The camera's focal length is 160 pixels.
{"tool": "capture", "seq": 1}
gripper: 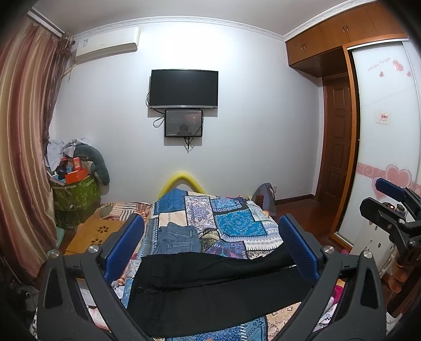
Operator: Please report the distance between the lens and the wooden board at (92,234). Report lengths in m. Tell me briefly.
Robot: About 0.69 m.
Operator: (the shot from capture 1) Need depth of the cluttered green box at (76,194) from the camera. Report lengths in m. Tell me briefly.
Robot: Estimated at 1.12 m.
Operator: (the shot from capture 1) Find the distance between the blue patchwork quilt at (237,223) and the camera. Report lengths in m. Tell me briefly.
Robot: 0.85 m or so.
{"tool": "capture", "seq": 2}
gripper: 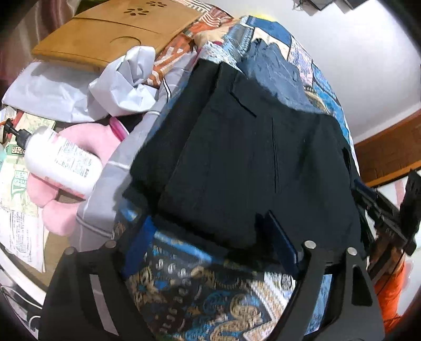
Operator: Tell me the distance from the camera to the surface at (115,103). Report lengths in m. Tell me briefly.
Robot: Its depth is about 0.19 m.
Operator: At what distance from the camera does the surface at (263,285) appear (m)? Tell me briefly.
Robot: It's about 0.10 m away.
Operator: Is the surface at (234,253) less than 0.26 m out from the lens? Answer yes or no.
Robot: Yes.
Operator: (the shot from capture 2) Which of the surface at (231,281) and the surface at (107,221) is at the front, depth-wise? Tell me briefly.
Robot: the surface at (231,281)
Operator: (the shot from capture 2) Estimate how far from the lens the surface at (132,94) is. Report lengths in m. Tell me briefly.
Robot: 0.22 m.
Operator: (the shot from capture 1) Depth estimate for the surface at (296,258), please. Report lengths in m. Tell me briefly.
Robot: It's about 0.08 m away.
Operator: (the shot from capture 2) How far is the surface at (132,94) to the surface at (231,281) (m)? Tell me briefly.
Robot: Around 0.27 m.
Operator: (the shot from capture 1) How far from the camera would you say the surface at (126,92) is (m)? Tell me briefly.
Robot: The surface at (126,92) sits about 1.43 m away.
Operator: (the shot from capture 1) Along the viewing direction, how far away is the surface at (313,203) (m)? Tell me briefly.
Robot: It's 2.16 m away.
